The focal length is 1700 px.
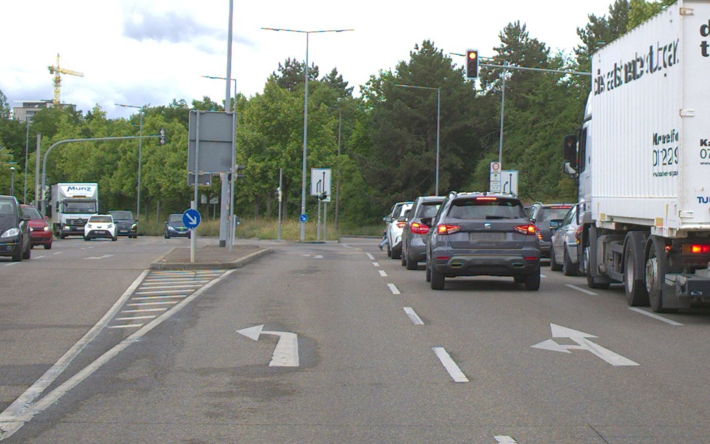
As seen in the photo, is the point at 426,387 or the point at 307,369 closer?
the point at 426,387

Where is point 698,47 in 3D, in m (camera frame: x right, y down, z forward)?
(3.85, -1.93, 18.98)

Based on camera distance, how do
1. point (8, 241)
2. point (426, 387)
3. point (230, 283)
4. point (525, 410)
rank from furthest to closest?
1. point (8, 241)
2. point (230, 283)
3. point (426, 387)
4. point (525, 410)

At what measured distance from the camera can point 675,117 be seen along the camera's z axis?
20286mm

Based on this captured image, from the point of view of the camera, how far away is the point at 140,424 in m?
11.0

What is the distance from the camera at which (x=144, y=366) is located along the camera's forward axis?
14583 mm

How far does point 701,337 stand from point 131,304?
8.03m

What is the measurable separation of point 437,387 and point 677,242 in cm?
872

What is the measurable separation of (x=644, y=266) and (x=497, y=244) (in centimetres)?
326

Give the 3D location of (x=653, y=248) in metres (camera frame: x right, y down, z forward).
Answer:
(3.93, 0.35, 22.39)

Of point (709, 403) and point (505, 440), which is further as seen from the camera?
point (709, 403)

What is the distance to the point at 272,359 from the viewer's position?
15.2 meters

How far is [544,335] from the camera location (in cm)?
1802

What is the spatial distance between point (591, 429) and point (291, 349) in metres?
5.86

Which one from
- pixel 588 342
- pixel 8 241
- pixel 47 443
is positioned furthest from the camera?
pixel 8 241

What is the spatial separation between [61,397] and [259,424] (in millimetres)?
1975

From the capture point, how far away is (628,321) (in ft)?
66.5

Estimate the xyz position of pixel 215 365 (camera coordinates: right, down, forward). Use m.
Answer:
(-1.19, 1.22, 14.64)

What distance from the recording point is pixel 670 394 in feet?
41.7

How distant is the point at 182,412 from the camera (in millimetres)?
11489

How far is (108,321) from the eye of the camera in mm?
19739

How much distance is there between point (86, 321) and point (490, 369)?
649cm
